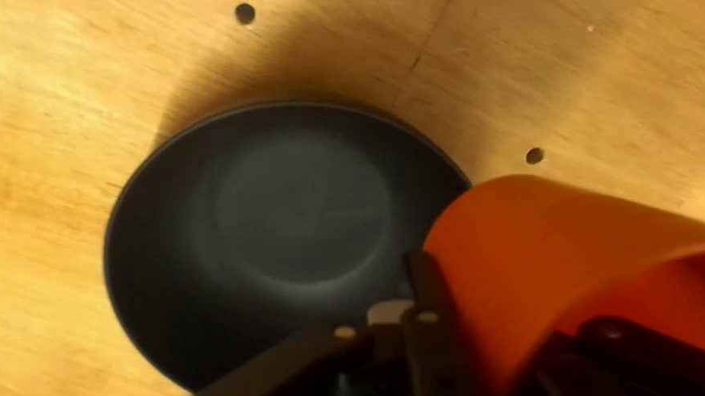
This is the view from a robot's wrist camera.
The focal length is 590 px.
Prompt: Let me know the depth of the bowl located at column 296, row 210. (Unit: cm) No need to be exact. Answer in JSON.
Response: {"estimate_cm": 31}

